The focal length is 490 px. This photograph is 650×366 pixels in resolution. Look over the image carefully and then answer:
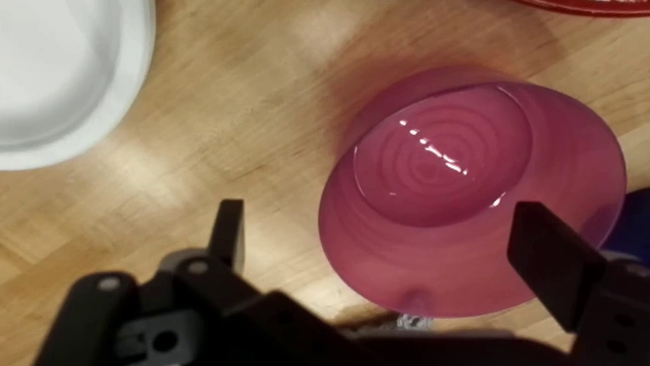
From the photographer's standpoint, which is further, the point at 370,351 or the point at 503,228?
the point at 503,228

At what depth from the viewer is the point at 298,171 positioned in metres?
0.238

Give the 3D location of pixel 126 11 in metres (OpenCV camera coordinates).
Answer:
(-0.073, -0.063, 0.172)

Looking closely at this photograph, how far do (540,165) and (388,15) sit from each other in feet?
0.333

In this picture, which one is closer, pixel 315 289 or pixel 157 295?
pixel 157 295

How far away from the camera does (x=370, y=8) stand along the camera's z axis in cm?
19.4

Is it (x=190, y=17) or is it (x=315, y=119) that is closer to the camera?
(x=190, y=17)

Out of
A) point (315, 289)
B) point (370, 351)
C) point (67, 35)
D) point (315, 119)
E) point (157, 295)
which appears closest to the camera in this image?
point (370, 351)

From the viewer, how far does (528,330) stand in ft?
1.037

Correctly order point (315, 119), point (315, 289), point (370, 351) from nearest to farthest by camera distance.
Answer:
point (370, 351)
point (315, 119)
point (315, 289)

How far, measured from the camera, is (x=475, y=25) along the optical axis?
0.200m

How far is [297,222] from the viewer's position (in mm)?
258

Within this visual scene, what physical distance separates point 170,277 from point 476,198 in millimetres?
179

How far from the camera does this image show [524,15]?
199 millimetres

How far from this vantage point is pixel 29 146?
202mm

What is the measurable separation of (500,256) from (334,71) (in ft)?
0.395

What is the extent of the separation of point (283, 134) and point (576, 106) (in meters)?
0.119

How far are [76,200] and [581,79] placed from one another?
0.247 meters

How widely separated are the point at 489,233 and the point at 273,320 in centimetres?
18.5

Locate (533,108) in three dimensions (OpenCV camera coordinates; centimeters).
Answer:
(8.9, -3.2, 21.6)

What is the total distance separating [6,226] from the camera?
25.2cm

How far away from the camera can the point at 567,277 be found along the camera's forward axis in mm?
135

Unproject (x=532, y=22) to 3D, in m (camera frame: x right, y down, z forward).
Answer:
(0.083, -0.065, 0.201)
